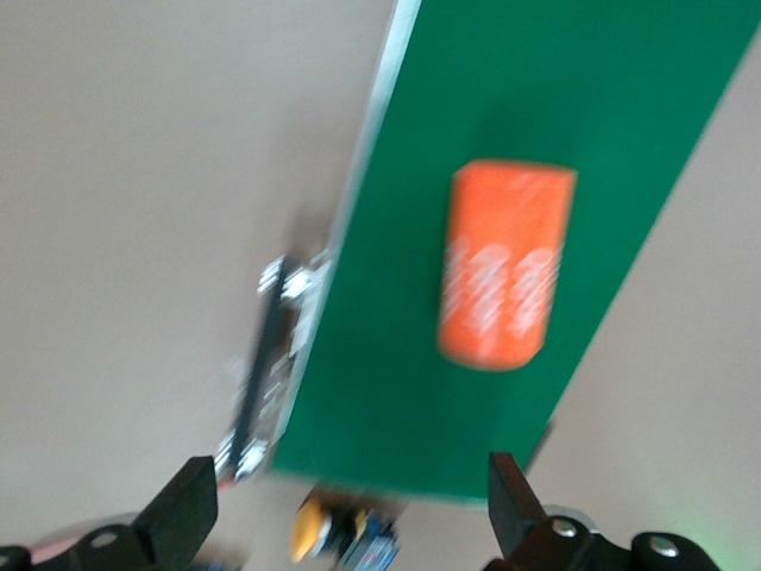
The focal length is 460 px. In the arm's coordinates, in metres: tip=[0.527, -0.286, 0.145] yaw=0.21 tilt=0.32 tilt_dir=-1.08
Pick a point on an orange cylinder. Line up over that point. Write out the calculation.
Orange cylinder: at (511, 207)
Where the gripper would land: (349, 351)
Gap right in the image ≈ 0.069 m
Gap up in the image ≈ 0.079 m
Image right, in the arm's axes = (cos(yaw), sin(yaw)) = (cos(0.21), sin(0.21)) = (0.978, 0.208)
Image up, in the arm's axes = (-sin(yaw), cos(yaw)) = (-0.208, 0.978)
Move = gap right * image right + gap up * image up = 0.069 * (0.978, 0.208) + 0.079 * (-0.208, 0.978) = (0.051, 0.092) m
Target = tip + move = (0.527, -0.286) + (0.051, 0.092) = (0.578, -0.194) m
Length of the move = sqrt(0.051^2 + 0.092^2) = 0.105 m
Lined up before moving (within 0.02 m)? 0.105 >= 0.02, so no
